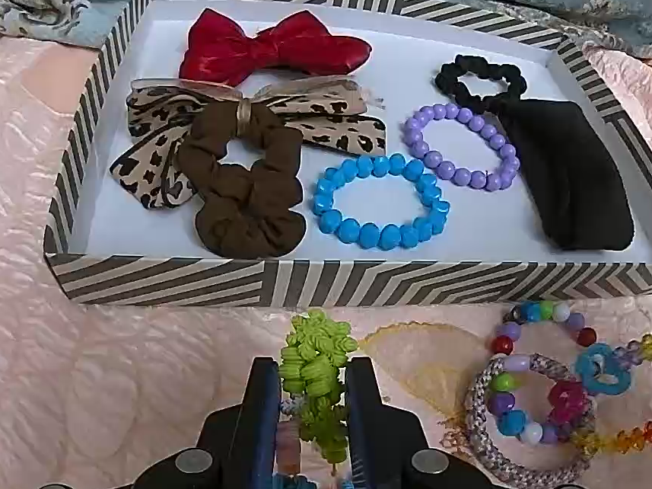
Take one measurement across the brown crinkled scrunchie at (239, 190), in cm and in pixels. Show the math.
Physical span ~ 4.7 cm
Opposite edges: (191, 182), (298, 179)
Apparent span = sqrt((298 - 191)**2 + (182 - 179)**2) = 107 px
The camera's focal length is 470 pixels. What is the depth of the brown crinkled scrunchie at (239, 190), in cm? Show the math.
Distance from the camera = focal length * physical span / apparent span = 470 * 4.7 / 107 = 20.6 cm
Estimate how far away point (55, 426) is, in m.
0.14
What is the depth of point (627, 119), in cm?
26.5
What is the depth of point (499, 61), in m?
0.33
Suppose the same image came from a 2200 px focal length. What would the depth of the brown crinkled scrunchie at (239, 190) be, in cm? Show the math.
Distance from the camera = focal length * physical span / apparent span = 2200 * 4.7 / 107 = 96.6 cm
